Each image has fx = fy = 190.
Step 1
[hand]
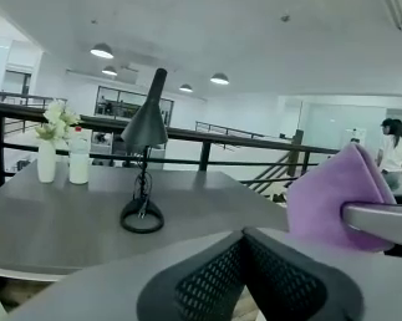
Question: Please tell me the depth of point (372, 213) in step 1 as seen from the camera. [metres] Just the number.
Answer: 0.13

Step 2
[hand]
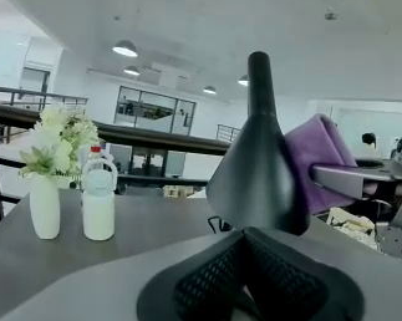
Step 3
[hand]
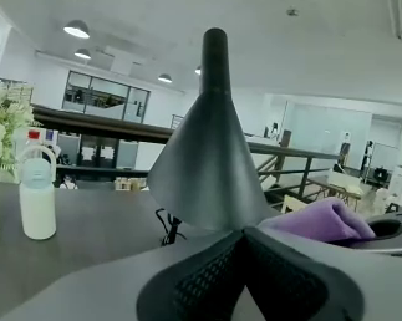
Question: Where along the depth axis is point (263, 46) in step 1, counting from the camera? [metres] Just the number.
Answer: 4.13

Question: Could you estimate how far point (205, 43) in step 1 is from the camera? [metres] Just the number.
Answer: 4.40

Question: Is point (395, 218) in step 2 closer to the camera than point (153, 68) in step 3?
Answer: yep

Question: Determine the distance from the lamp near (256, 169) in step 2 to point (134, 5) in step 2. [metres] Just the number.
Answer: 4.52

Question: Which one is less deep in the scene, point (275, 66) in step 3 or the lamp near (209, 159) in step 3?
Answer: lamp near (209, 159) in step 3

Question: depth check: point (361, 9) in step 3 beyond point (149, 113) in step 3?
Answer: nope

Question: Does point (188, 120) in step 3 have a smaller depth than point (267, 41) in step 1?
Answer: yep

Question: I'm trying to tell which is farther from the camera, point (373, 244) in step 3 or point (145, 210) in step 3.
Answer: point (145, 210) in step 3

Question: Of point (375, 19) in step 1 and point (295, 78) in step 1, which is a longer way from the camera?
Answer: point (295, 78) in step 1

